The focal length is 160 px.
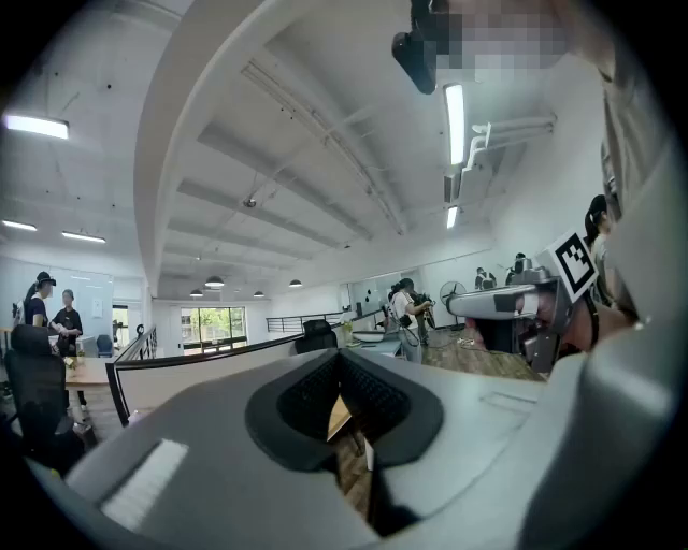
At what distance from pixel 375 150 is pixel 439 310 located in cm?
494.0

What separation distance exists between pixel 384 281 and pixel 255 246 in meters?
4.989

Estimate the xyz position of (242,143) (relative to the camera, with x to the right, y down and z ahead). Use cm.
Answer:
(-151.2, -198.8, 185.4)

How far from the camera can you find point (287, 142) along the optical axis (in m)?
2.047

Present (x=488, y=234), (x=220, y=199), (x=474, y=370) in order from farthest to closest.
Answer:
1. (x=488, y=234)
2. (x=220, y=199)
3. (x=474, y=370)

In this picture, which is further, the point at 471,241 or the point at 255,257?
the point at 255,257

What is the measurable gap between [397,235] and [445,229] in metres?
1.734

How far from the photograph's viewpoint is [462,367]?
2009mm

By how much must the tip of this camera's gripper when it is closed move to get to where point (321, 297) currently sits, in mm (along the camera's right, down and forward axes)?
(-813, 939, 6512)

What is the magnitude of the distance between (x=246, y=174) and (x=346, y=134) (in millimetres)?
1985

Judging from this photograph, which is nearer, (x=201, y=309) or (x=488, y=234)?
(x=488, y=234)

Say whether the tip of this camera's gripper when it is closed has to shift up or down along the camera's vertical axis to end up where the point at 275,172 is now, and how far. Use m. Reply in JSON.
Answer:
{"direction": "up", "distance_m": 1.762}

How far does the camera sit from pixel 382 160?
2.486m

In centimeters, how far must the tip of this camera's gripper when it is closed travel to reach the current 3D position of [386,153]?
313.3

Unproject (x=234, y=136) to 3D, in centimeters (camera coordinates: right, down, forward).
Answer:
(-156.2, -200.4, 169.9)

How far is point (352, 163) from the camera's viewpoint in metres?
2.218

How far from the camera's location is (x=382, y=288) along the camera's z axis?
641.6 centimetres

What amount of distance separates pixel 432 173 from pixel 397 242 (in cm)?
313.4

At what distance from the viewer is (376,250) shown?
6.119 m

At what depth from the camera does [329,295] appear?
6.548 meters

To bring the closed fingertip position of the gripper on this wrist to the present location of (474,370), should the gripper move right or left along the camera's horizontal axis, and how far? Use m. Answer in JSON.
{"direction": "right", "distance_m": 2.002}

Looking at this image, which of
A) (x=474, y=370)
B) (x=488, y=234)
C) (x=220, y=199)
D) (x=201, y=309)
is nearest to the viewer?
(x=474, y=370)

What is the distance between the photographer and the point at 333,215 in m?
4.050

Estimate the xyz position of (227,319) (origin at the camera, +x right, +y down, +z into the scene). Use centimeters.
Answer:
(-491.9, 201.4, 603.1)

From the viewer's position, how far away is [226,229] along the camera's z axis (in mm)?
4076

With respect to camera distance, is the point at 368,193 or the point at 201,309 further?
the point at 201,309

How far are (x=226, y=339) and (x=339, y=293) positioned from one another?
5284 mm
